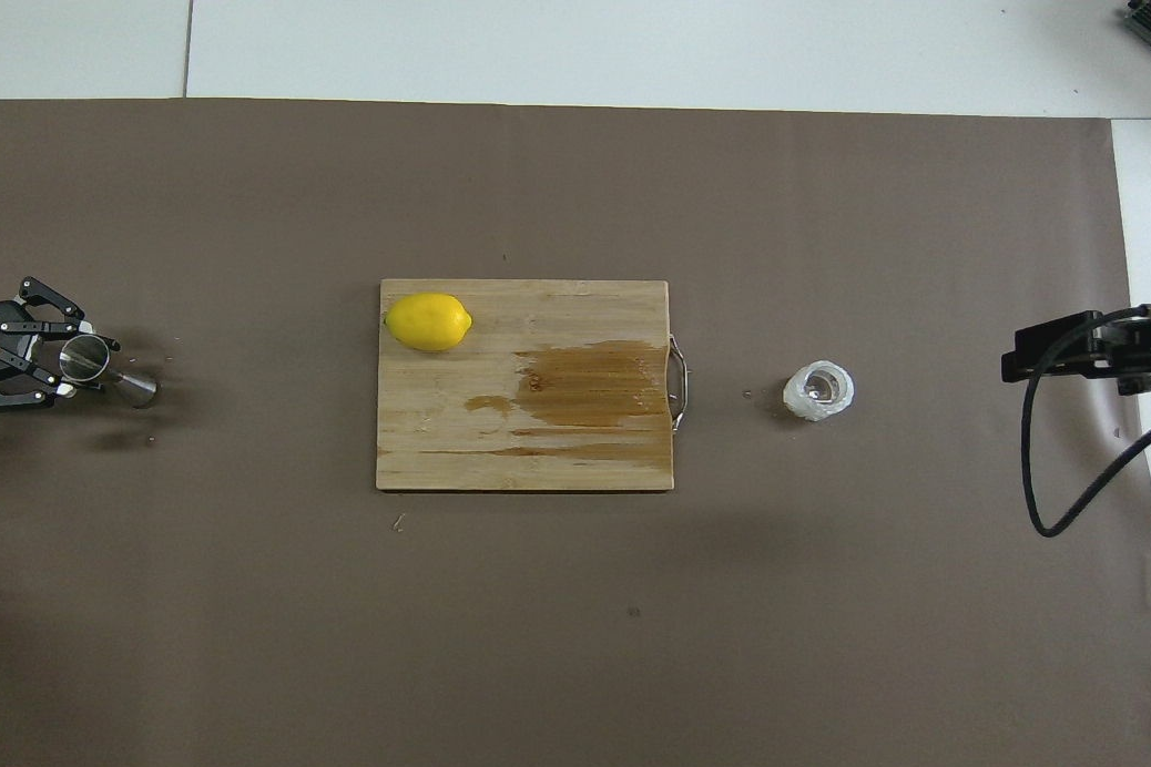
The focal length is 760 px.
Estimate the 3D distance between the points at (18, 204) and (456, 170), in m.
0.523
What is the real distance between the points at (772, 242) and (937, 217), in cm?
20.7
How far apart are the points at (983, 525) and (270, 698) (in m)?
0.820
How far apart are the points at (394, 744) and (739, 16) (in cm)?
96.7
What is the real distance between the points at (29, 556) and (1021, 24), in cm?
135.4
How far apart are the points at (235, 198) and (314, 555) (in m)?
0.433
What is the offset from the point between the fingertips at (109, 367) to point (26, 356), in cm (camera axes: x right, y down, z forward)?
-7.0, -1.0, -2.5
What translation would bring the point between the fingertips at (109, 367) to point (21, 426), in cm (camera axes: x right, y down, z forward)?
-14.0, 6.3, 7.9
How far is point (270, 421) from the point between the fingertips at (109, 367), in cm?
17.6
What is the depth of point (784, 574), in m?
0.855
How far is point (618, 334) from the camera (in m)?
0.875
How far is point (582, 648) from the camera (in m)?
0.847
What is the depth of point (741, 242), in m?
0.910
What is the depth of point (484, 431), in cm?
85.9
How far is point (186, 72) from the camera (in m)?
0.935
